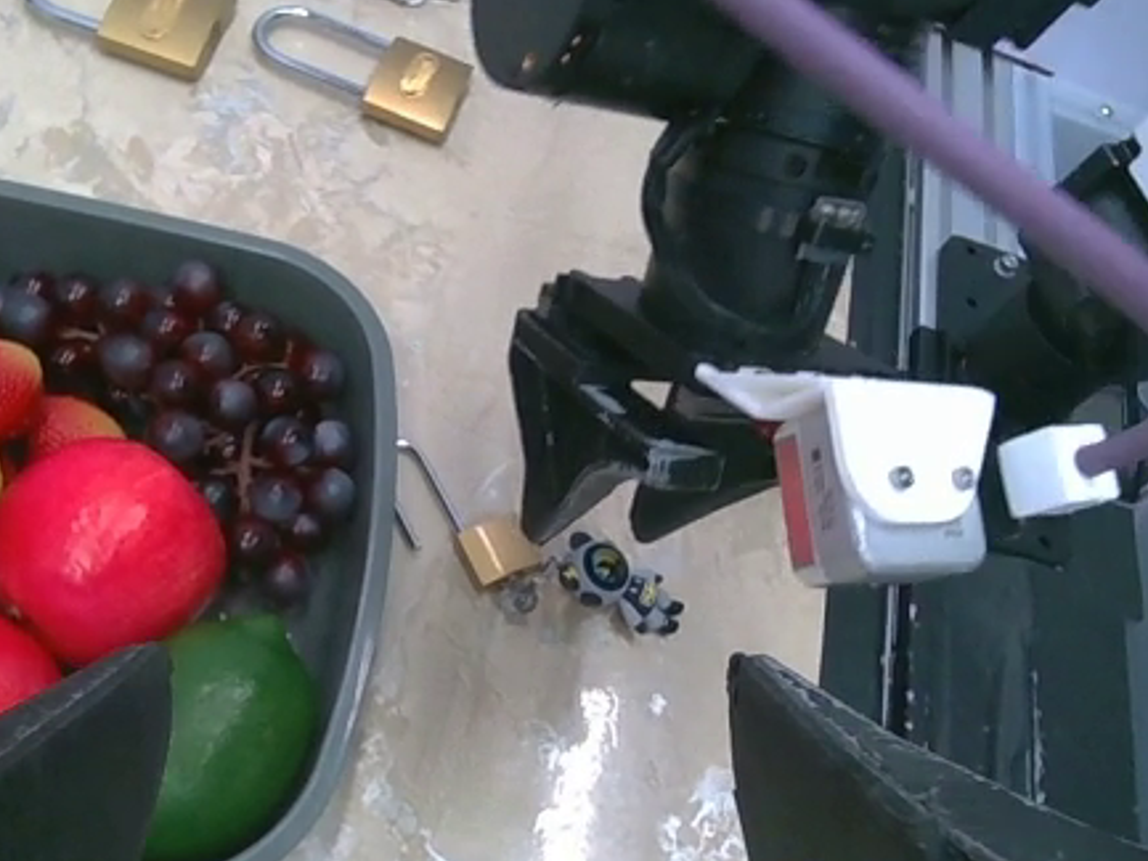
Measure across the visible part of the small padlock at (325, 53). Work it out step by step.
Real size: about 12.1 cm
Opposite edges: (254, 25), (459, 106)
Size in the image = sqrt((459 - 254)^2 + (106 - 25)^2) = 220 px
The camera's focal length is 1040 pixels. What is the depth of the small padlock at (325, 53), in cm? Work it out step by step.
Depth = focal length * real size / size in the image = 1040 * 12.1 / 220 = 57.2 cm
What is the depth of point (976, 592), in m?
0.490
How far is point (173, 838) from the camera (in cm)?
31.9
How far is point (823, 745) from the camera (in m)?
0.110
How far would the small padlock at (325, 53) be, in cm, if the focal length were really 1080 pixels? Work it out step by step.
Depth = focal length * real size / size in the image = 1080 * 12.1 / 220 = 59.4 cm
